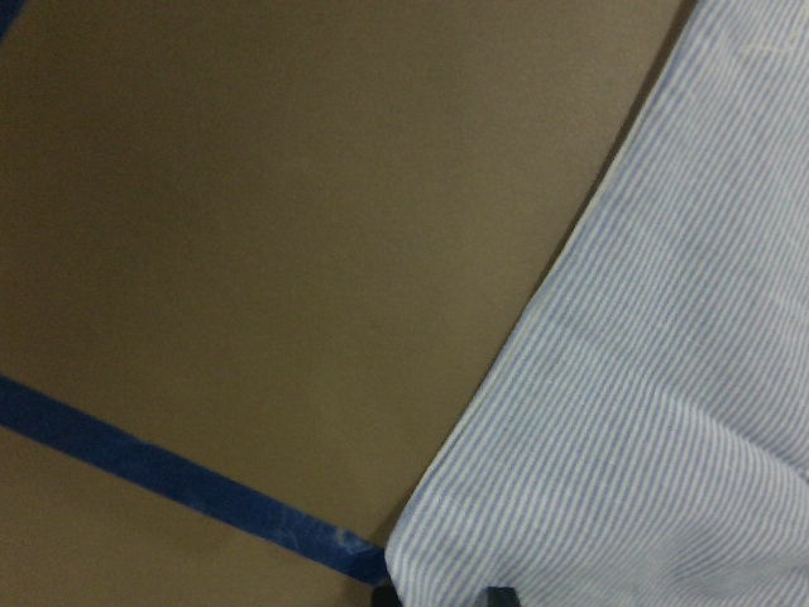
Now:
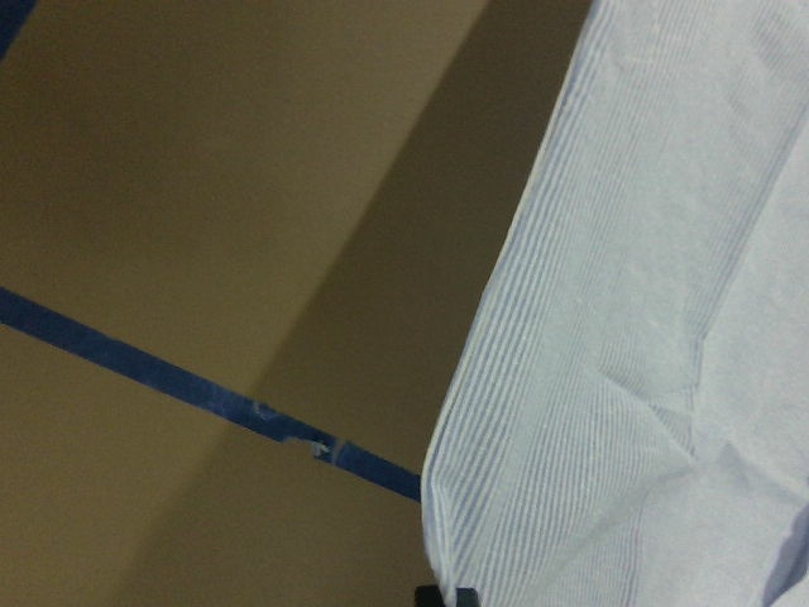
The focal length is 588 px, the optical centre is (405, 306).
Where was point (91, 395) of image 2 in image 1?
[114, 522]
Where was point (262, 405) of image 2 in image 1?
[348, 533]
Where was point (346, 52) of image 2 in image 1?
[479, 42]
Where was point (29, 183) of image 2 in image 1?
[37, 225]
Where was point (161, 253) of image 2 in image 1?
[216, 322]
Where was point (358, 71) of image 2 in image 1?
[493, 69]
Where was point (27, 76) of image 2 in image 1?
[38, 73]
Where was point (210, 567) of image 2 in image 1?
out of view
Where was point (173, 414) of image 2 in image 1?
[226, 547]
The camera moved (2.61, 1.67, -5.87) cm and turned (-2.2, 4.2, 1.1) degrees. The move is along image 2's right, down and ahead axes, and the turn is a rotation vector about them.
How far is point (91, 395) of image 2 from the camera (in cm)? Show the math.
In image 1: (114, 522)
Lens distortion: small
Corrected for the turn = (114, 522) rotated by (2.2, -4.2, -1.1) degrees = (67, 511)
Parallax in y = 511 - 395 = 116 px
Pixels from centre = 511 - 306 = 205 px
Depth = (focal length * move down - pixels from centre * move ahead) / parallax = (588 * 1.67 - 205 * (-5.87)) / 116 = (981.96 - (-1203.35)) / 116 = 2185.31 / 116 = 18.8 cm
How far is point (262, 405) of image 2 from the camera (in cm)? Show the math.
In image 1: (348, 533)
Lens distortion: small
Corrected for the turn = (348, 533) rotated by (2.2, -4.2, -1.1) degrees = (309, 511)
Parallax in y = 511 - 405 = 106 px
Pixels from centre = 511 - 306 = 205 px
Depth = (focal length * move down - pixels from centre * move ahead) / parallax = (588 * 1.67 - 205 * (-5.87)) / 106 = (981.96 - (-1203.35)) / 106 = 2185.31 / 106 = 20.6 cm
